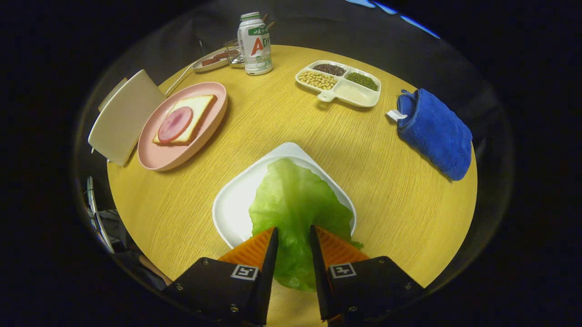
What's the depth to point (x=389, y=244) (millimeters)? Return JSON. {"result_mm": 140}
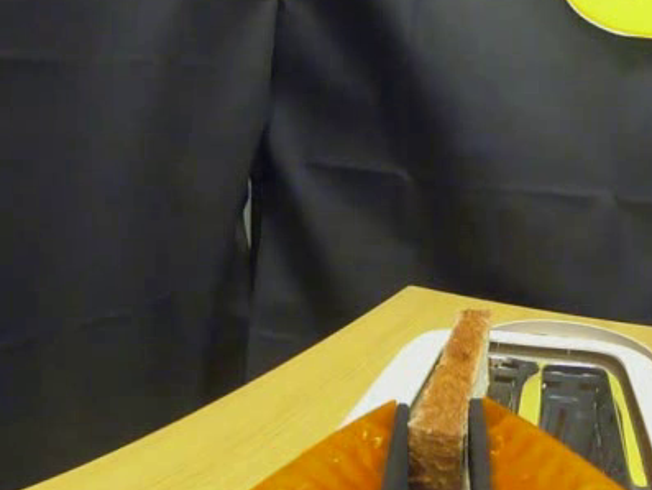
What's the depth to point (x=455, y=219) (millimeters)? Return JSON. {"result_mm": 827}
